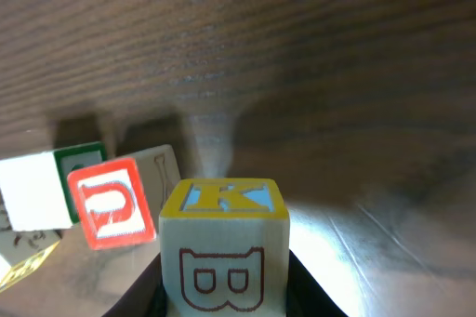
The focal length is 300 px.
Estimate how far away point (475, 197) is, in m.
0.101
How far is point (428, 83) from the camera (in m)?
0.098
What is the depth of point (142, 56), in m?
0.123
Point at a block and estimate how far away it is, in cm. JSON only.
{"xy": [225, 223], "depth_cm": 7.2}
